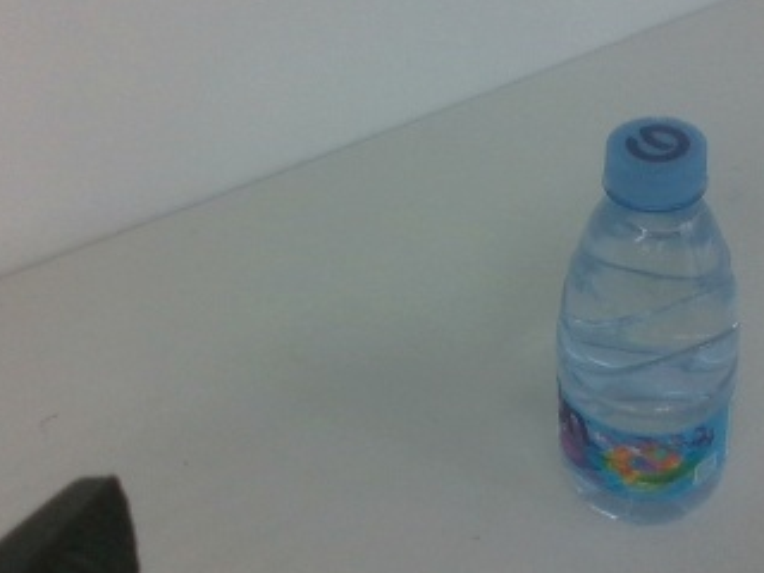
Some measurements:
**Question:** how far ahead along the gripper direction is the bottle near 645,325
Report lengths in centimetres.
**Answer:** 21.2 cm

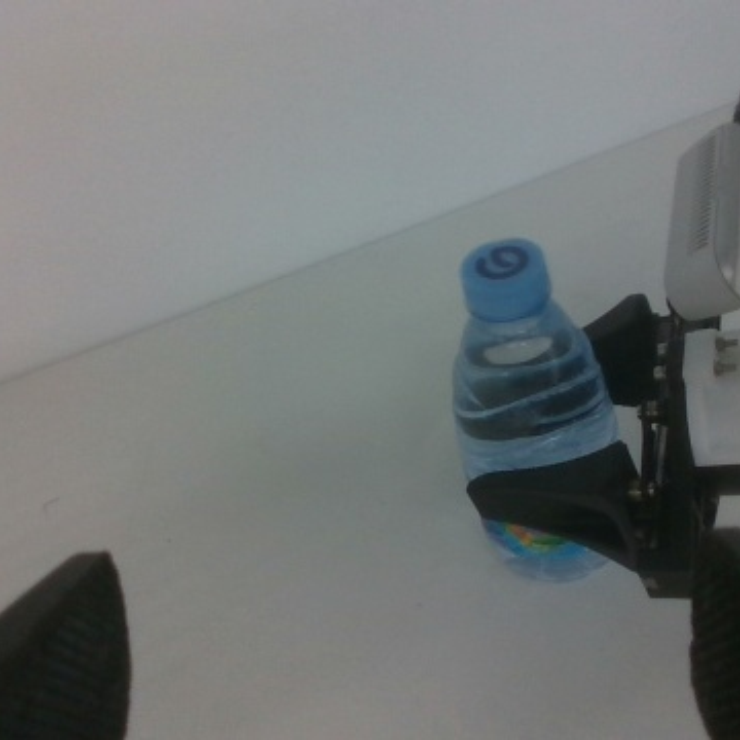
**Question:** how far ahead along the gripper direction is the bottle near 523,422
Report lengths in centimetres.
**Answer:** 21.7 cm

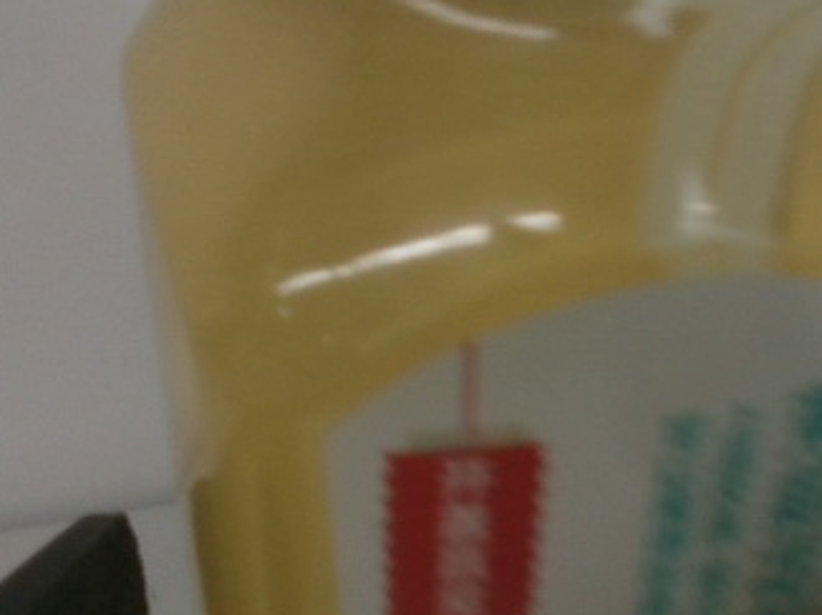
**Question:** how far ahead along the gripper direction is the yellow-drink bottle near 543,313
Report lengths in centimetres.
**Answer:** 12.2 cm

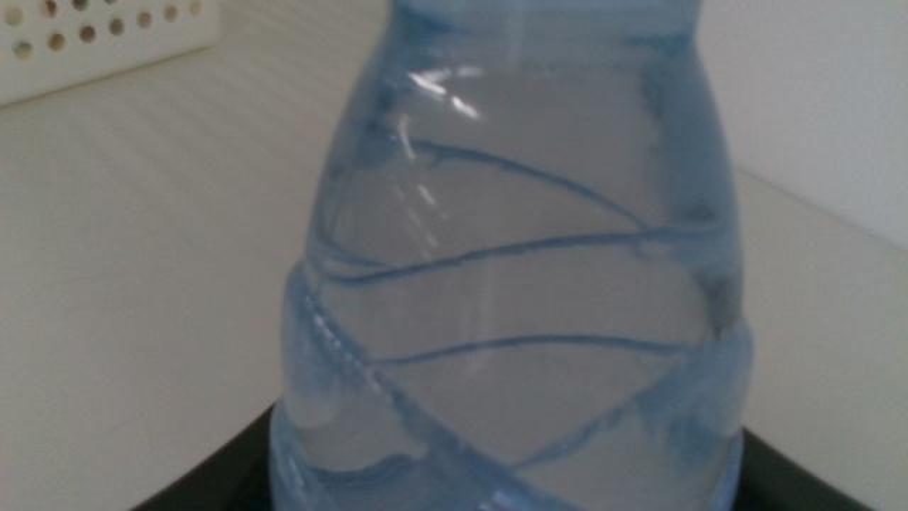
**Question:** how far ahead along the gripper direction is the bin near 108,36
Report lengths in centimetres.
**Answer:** 25.5 cm

